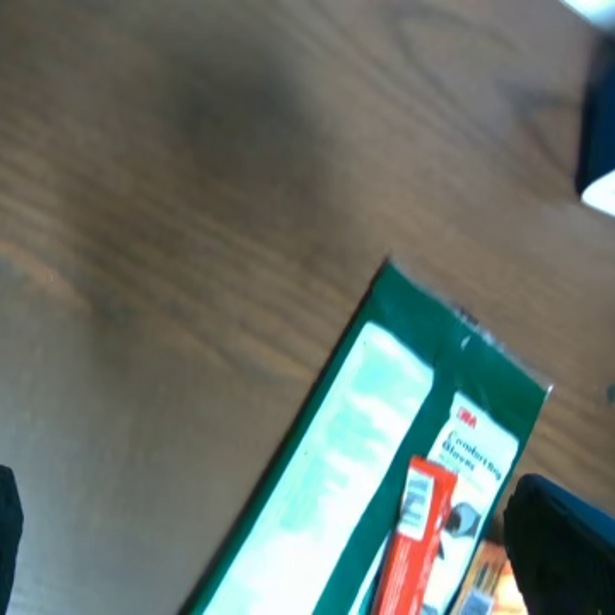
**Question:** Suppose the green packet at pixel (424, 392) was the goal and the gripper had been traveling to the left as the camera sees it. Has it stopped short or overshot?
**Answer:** overshot

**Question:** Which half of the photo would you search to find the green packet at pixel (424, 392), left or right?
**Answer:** right

